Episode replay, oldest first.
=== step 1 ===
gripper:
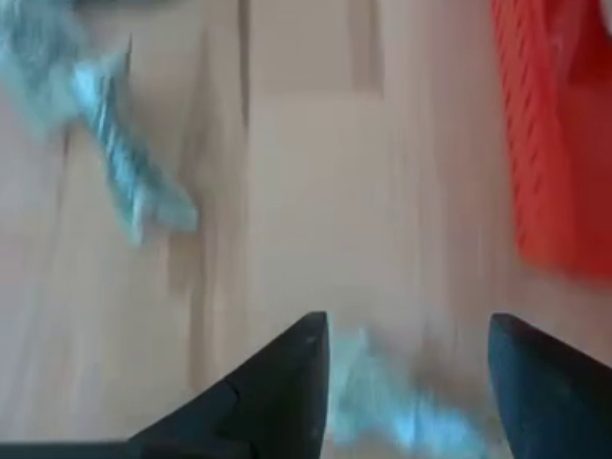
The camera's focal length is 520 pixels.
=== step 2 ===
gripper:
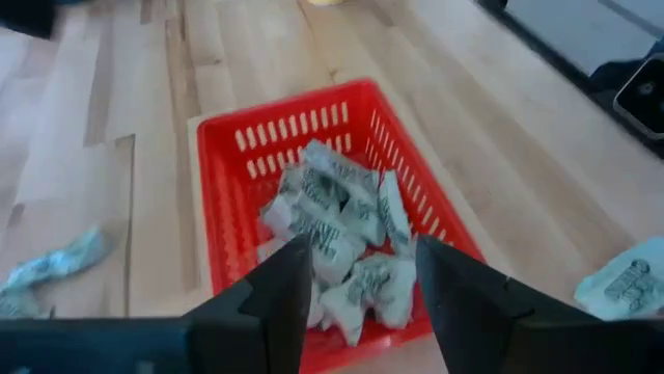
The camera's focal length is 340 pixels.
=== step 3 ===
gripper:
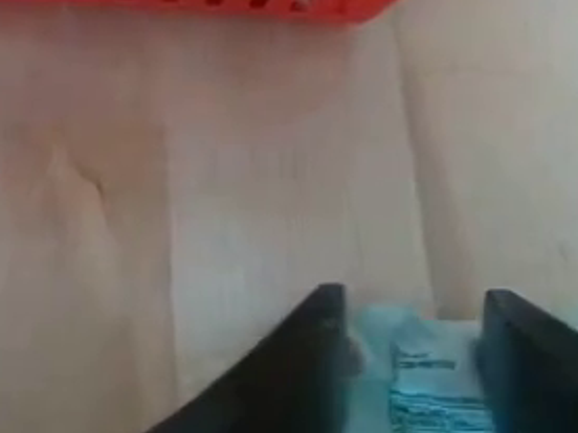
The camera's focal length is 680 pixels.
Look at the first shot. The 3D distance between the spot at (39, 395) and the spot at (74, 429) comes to 14 mm.
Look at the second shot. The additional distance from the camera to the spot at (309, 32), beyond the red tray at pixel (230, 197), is 164 mm.
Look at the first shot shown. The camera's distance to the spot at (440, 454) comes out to 138 mm.
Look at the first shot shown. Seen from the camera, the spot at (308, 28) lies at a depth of 176 mm.
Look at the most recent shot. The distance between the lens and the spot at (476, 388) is 102 mm.
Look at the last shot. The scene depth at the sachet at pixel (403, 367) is 99 mm.
